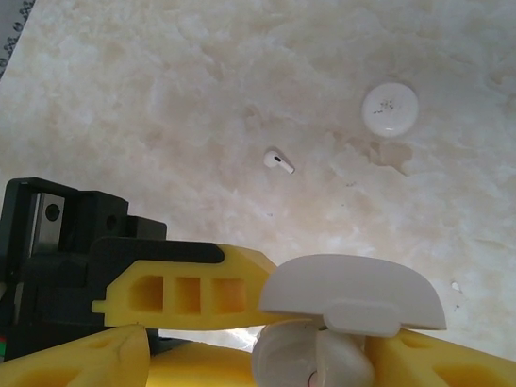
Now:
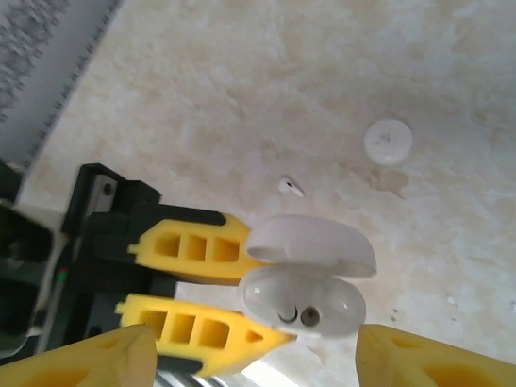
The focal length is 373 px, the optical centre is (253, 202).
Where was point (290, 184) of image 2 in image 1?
[277, 158]
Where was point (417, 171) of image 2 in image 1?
[422, 143]
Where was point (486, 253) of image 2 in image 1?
[495, 235]
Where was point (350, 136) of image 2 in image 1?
[346, 102]
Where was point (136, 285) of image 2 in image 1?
moved
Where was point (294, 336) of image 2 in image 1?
moved
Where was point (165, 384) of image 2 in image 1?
hidden
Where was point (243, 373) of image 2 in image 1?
hidden
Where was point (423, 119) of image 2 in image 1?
[429, 82]
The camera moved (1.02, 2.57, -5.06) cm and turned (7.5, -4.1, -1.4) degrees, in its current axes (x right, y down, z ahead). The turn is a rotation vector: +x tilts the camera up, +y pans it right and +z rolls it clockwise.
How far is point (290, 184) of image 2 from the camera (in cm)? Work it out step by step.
Same point in image 1: (277, 158)
Lens distortion: small
Corrected for the turn = (277, 158) rotated by (-7.5, 4.1, 1.4) degrees = (304, 208)
Shift in y = 208 - 184 = 24 px
Pixels from centre = 208 - 202 = 6 px
Depth = (focal length × move down - pixels from centre × move ahead) / shift = (373 × 2.57 - 6 × (-5.06)) / 24 = (958.61 - (-30.36)) / 24 = 988.97 / 24 = 41.2 cm
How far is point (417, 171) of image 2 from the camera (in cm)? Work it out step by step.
Same point in image 1: (422, 143)
Lens distortion: small
Corrected for the turn = (422, 143) rotated by (-7.5, 4.1, 1.4) degrees = (454, 196)
Shift in x = 454 - 417 = 37 px
Pixels from centre = 454 - 253 = 201 px
Depth = (focal length × move right - pixels from centre × move ahead) / shift = (373 × 1.02 - 201 × (-5.06)) / 37 = (380.46 - (-1017.06)) / 37 = 1397.52 / 37 = 37.8 cm
